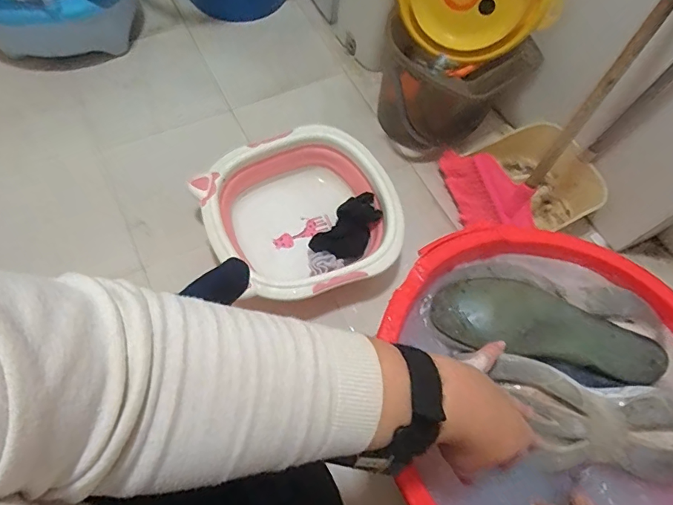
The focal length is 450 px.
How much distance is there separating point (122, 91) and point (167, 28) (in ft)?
0.774

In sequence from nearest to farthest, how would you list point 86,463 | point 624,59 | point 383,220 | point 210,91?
point 86,463, point 624,59, point 383,220, point 210,91

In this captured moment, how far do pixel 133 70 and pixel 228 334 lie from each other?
1001 mm

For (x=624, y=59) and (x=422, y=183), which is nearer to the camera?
(x=624, y=59)

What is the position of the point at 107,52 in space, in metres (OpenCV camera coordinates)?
(-0.555, -0.485, 1.044)

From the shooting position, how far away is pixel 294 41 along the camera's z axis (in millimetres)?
1085

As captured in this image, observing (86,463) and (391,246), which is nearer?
(86,463)

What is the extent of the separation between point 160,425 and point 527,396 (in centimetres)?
36.5

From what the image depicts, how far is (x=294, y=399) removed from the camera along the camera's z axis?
0.255 m

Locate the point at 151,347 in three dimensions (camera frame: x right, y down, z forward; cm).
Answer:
(-9.7, 5.0, 22.8)

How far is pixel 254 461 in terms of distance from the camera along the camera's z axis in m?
0.253

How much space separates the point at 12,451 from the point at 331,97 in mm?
972

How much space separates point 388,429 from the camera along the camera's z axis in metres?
0.280

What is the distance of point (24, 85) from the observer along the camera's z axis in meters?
0.951

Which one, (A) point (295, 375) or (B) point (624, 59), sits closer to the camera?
(A) point (295, 375)

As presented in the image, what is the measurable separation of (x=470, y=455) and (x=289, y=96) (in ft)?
2.926

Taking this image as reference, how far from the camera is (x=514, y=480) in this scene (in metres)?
0.442

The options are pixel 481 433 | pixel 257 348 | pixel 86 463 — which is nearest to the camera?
pixel 86 463

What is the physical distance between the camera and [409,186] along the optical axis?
98.3 cm

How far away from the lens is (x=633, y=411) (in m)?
0.445

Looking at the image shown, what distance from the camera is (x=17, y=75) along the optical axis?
986 millimetres

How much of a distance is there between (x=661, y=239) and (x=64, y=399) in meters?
1.094

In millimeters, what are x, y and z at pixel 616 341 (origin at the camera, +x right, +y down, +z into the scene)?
(280, 90, 477)
